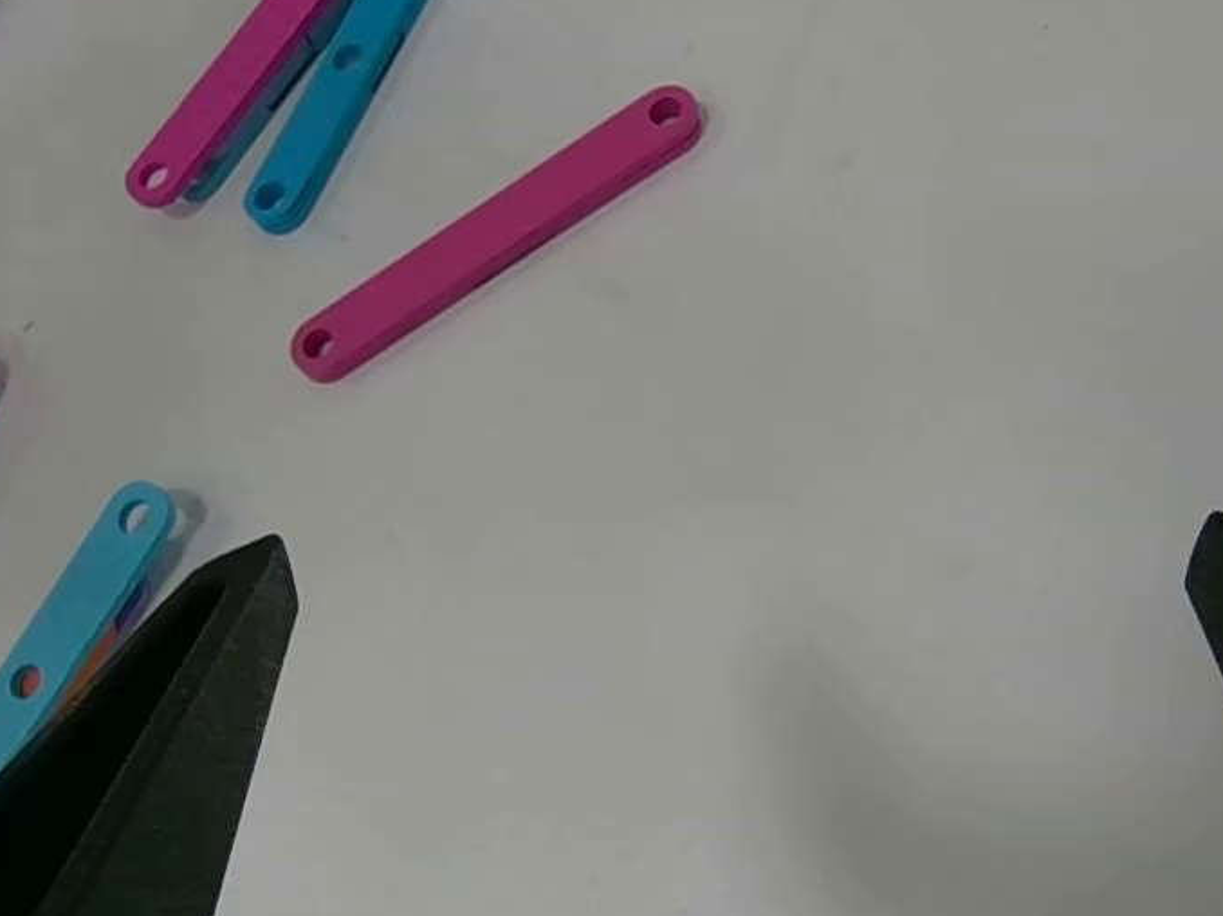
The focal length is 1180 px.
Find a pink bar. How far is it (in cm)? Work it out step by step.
Location: (648, 132)
Endpoints: (299, 366), (695, 102)
Apparent size = √((695 - 299)² + (366 - 102)²) = 476 px
Physical size ≈ 12.7 cm
Distance = focal length × physical size / apparent size = 1180 × 12.7 / 476 = 31.5 cm
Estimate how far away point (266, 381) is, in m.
0.325
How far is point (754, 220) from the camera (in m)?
0.304
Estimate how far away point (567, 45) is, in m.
0.338
